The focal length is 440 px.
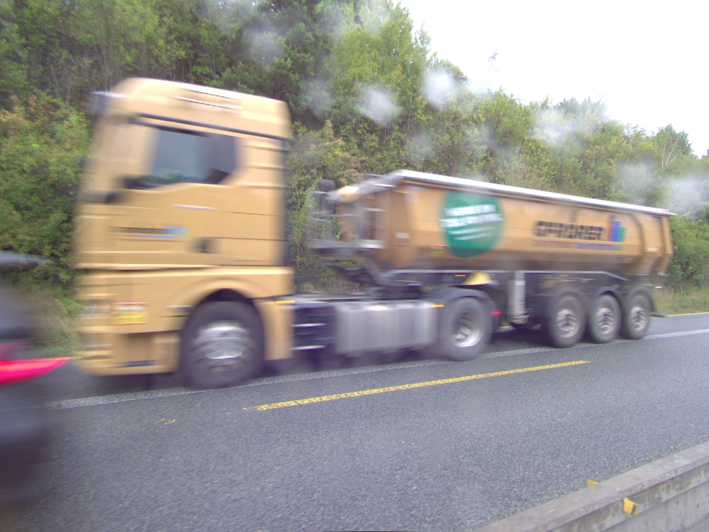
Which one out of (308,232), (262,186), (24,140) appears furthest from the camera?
(24,140)

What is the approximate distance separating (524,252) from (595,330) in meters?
2.42

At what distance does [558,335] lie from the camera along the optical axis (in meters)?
9.49

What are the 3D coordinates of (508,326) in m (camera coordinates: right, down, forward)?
(2.89, 1.09, 8.08)

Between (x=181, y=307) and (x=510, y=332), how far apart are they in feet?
21.2

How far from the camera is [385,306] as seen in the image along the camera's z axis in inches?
257

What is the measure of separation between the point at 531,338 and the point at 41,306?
7611mm

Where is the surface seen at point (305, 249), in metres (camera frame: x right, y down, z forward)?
(-0.65, -0.21, 5.79)

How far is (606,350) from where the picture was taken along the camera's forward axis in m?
7.94

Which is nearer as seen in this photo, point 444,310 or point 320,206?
point 320,206

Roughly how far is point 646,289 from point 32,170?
48.4ft

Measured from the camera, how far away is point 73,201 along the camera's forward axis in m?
11.0

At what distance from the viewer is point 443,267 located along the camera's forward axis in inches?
309

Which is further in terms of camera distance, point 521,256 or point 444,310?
point 521,256

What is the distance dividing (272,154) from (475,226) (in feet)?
12.4

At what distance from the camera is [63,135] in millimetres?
9988

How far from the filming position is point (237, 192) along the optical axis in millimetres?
5415

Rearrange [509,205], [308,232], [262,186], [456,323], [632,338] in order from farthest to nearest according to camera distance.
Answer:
1. [632,338]
2. [509,205]
3. [456,323]
4. [308,232]
5. [262,186]

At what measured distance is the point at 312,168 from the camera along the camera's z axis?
589cm

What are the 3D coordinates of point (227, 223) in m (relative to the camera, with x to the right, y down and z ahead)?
(-1.57, -0.51, 5.50)

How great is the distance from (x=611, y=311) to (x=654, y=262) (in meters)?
2.48

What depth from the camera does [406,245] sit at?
751 centimetres

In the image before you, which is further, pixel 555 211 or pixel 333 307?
pixel 555 211
